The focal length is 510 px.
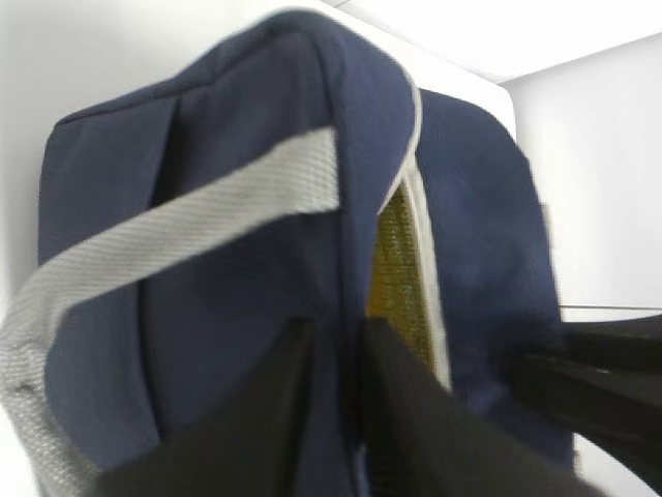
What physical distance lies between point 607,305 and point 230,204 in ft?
2.155

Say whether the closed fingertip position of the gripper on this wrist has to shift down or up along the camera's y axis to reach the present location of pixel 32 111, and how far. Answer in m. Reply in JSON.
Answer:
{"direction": "up", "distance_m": 0.102}

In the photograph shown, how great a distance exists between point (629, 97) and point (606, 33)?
8.9cm

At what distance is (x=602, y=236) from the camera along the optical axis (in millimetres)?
658

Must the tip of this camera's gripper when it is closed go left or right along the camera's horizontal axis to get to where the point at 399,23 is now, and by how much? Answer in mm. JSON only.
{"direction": "right", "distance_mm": 70}

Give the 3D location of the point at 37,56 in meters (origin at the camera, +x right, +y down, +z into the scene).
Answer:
(-0.174, -0.104, 0.305)

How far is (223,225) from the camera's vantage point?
13.5cm

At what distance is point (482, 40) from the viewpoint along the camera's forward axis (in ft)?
1.944

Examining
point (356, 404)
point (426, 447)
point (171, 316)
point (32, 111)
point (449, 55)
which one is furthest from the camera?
point (449, 55)

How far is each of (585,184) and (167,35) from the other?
1.806 feet

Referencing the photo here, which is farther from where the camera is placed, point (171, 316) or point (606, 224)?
point (606, 224)

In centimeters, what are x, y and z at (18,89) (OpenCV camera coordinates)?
(-18.0, -8.2, 29.6)

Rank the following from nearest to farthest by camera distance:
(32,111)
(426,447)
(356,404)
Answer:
1. (426,447)
2. (356,404)
3. (32,111)

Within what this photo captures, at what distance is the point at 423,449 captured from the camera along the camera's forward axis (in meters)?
0.067

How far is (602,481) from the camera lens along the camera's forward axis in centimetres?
66.0

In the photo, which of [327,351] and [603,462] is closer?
[327,351]

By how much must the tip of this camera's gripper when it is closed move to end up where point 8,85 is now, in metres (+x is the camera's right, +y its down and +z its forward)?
(-0.186, -0.115, 0.172)

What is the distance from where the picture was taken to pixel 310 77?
122 millimetres

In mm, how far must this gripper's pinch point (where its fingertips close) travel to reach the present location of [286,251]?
30

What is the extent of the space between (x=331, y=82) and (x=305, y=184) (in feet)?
0.083

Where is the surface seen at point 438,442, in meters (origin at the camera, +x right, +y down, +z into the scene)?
(0.014, 0.028, 0.069)

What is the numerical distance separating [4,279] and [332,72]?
24.8cm

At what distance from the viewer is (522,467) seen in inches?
2.47

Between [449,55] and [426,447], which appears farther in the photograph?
[449,55]

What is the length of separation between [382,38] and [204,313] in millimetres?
474

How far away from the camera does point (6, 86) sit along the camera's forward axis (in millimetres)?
292

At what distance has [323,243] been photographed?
0.379ft
